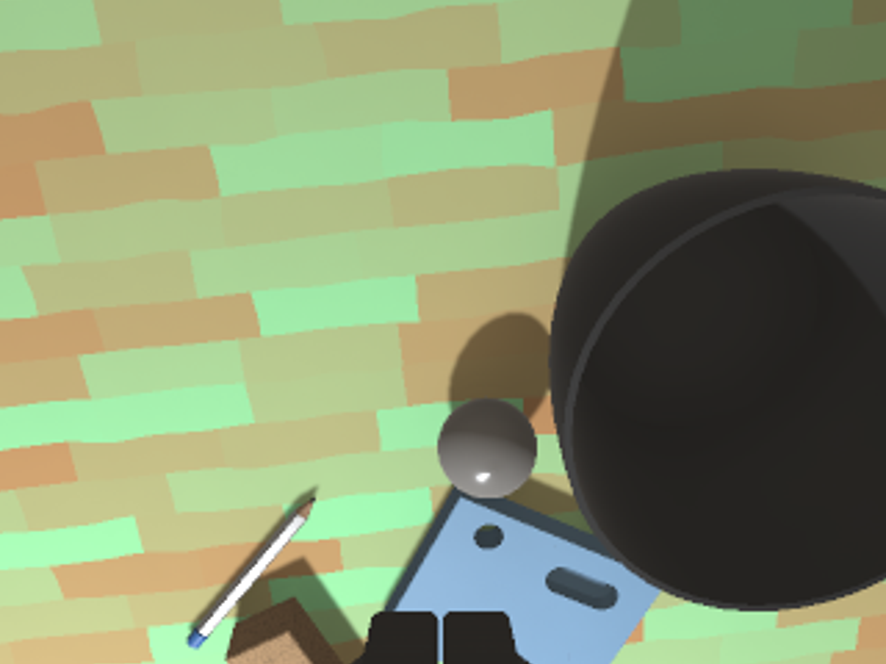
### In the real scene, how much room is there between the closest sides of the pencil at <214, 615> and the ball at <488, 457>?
0.064 m

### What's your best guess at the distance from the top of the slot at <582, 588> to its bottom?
0.009 m

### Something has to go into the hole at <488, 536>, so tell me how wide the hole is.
0.014 m

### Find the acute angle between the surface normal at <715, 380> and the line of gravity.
0 degrees

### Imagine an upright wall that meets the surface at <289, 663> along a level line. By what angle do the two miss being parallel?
89 degrees

